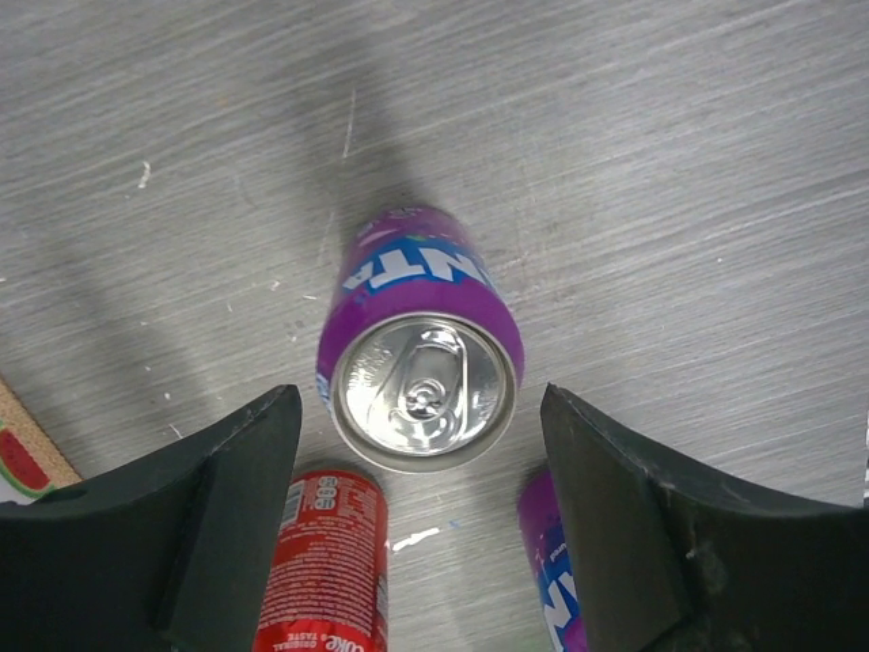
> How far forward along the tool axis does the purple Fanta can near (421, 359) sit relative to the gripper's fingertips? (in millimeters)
About 8mm, forward only.
